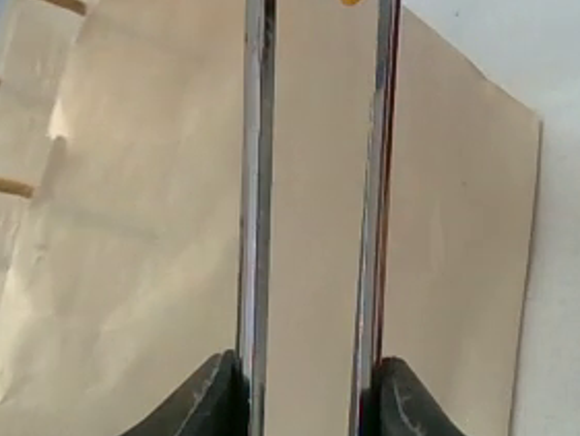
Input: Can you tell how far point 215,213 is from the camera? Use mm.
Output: 338
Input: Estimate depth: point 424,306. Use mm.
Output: 417
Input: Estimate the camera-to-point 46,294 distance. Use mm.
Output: 295
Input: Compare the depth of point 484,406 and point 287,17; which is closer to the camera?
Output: point 287,17
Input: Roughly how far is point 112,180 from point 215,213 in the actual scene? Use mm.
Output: 45
